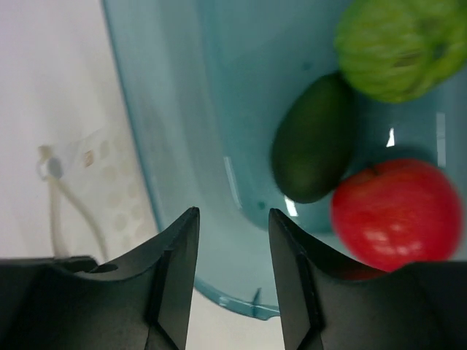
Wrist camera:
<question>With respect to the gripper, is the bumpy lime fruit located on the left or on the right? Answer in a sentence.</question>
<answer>Aligning the TCP with the bumpy lime fruit requires a shift to the right.</answer>
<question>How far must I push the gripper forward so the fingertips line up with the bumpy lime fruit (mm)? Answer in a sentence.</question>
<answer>For the fingertips to be even with the bumpy lime fruit, the arm must advance 67 millimetres.</answer>
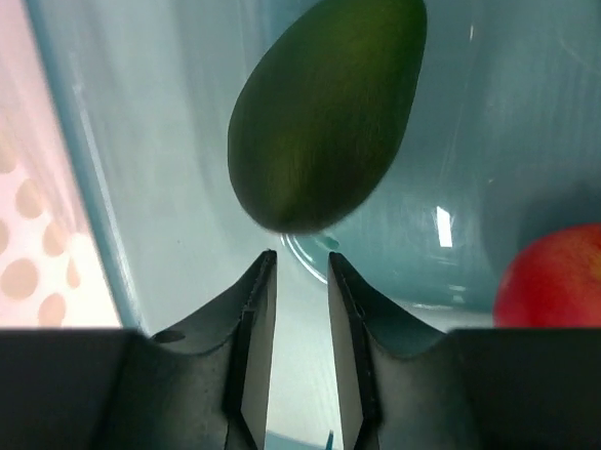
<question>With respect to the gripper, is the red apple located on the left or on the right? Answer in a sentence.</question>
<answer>Aligning the TCP with the red apple requires a shift to the right.</answer>
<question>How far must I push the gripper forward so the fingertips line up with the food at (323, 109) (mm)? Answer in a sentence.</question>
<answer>For the fingertips to be even with the food at (323, 109), the arm must advance 22 millimetres.</answer>
